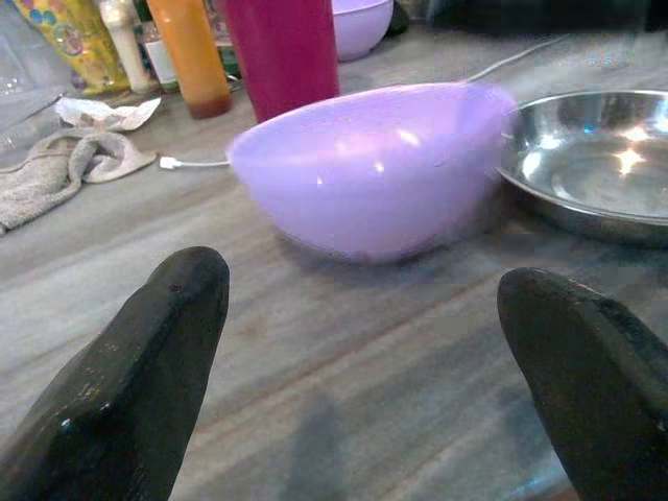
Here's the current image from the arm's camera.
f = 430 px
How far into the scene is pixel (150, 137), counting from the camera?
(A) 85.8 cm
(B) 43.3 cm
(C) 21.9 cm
B
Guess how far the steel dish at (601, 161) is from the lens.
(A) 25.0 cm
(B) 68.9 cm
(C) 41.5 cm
A
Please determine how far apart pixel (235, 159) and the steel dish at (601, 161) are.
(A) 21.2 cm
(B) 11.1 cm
A
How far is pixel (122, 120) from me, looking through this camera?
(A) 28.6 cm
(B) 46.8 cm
B
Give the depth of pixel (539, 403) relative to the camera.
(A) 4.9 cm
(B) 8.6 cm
B
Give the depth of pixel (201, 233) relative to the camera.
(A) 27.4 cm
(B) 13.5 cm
A
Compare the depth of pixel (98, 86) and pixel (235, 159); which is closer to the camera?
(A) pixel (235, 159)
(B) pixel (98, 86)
A
